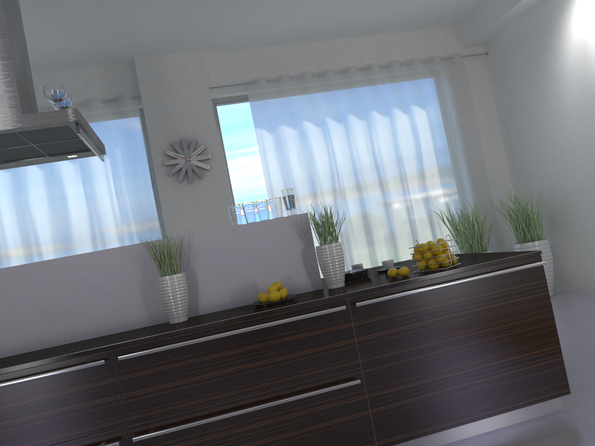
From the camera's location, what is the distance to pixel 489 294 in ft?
8.70

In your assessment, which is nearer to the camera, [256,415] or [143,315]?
[256,415]

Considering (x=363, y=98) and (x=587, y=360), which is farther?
(x=363, y=98)

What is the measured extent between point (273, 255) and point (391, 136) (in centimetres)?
379

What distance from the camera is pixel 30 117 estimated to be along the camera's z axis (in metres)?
2.79

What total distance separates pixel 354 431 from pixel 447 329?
680 millimetres

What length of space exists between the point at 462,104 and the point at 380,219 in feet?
6.06

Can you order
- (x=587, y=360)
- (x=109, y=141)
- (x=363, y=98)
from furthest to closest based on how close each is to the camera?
(x=363, y=98) > (x=109, y=141) > (x=587, y=360)

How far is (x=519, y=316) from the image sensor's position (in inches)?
105

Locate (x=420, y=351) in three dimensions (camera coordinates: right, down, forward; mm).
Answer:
(607, 638, 2553)

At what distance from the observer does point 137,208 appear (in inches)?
222

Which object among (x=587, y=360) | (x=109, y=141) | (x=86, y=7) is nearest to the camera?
(x=587, y=360)

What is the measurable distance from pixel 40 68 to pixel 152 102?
1.20 meters

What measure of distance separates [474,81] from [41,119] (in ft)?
18.0

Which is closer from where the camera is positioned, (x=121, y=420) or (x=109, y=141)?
(x=121, y=420)

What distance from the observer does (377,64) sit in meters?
6.32

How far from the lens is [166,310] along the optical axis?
2629 millimetres

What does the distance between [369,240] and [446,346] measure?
357 centimetres

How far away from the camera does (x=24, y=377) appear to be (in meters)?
2.19

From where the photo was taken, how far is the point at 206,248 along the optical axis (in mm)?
2853

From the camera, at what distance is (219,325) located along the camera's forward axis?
237 centimetres

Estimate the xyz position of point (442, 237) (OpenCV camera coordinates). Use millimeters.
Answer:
(1772, 175, 6337)

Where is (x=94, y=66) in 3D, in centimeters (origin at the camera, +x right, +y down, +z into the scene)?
(-225, -174, 572)
